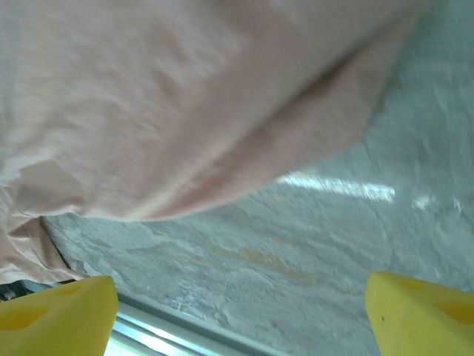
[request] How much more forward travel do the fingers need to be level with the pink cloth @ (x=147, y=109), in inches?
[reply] 4 in
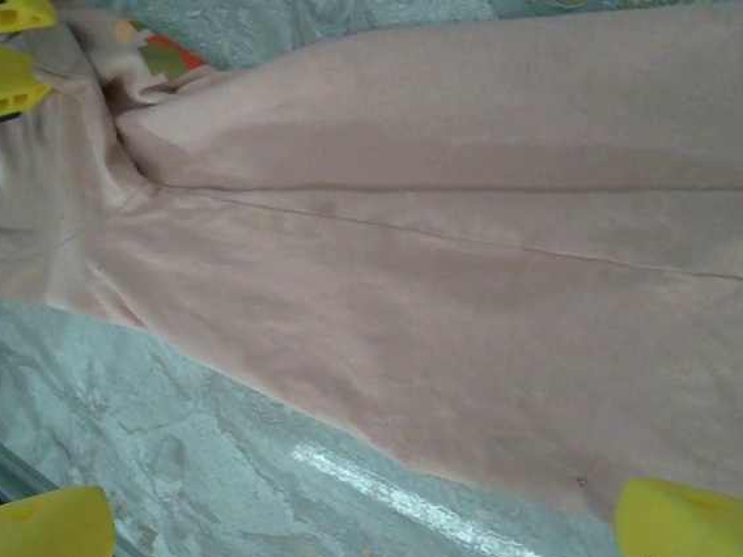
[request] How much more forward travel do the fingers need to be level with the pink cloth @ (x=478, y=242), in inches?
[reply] 6 in
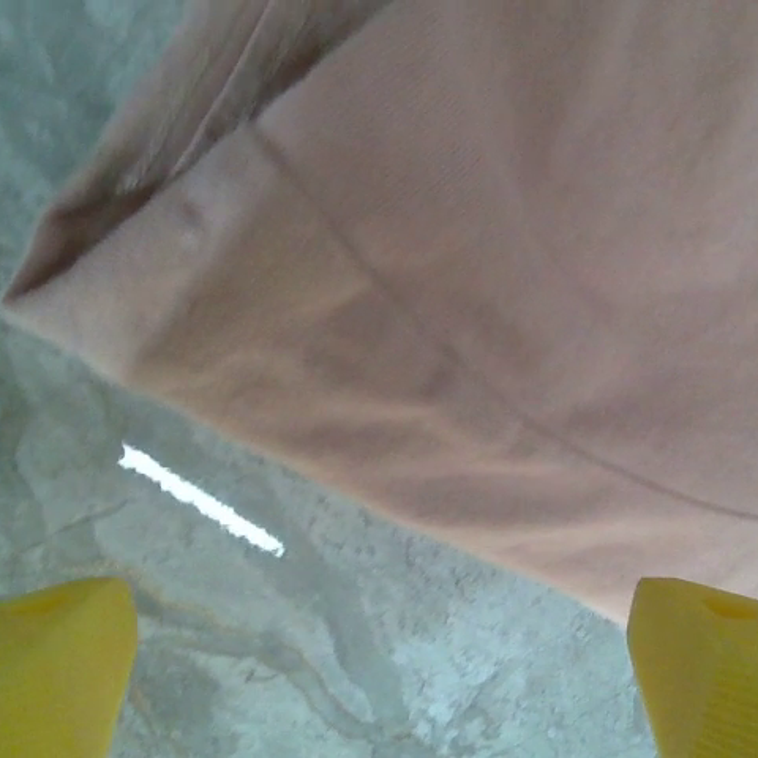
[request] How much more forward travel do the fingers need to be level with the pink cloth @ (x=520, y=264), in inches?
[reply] 2 in
